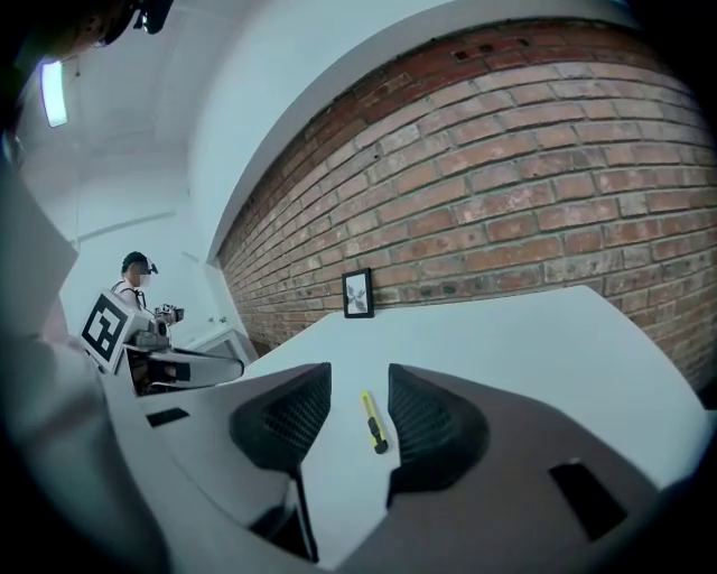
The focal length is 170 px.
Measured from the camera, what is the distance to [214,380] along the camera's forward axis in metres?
0.134

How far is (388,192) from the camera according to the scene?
1.356 ft

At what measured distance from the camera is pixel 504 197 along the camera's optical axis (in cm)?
27.1

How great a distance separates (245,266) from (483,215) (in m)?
1.344

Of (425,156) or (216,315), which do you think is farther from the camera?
(216,315)

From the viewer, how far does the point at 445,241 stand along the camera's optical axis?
37.5cm

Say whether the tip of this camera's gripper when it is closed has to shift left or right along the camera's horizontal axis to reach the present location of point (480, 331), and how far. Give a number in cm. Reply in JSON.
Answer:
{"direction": "right", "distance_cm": 22.8}

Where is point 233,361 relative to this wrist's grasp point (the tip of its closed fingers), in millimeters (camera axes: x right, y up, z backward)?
(-139, -36, -50)

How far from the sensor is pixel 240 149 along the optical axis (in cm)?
50.4

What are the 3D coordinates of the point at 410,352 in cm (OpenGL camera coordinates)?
(9.1, -12.5, -28.8)

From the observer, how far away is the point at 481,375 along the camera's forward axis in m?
0.184

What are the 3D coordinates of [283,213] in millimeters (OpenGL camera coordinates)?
(-338, 311, -674)

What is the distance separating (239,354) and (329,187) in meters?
1.258

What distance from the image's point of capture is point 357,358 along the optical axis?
32.5 cm

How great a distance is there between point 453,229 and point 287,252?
678 millimetres

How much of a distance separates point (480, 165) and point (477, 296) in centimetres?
30.6

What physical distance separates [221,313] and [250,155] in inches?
67.57

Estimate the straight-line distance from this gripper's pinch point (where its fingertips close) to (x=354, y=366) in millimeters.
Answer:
222

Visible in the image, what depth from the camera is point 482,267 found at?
34.3 centimetres

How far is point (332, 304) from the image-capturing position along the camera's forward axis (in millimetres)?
670

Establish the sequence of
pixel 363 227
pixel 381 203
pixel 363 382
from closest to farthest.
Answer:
pixel 363 382
pixel 381 203
pixel 363 227

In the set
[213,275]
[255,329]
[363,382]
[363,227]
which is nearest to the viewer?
[363,382]

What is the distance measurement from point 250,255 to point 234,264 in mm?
419

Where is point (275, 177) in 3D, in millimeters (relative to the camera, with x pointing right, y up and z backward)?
(-389, 484, -642)

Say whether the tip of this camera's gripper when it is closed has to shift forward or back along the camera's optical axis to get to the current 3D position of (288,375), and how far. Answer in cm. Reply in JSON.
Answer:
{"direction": "back", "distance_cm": 3.0}

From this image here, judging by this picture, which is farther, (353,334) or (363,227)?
(363,227)

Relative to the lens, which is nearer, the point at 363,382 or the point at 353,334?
the point at 363,382
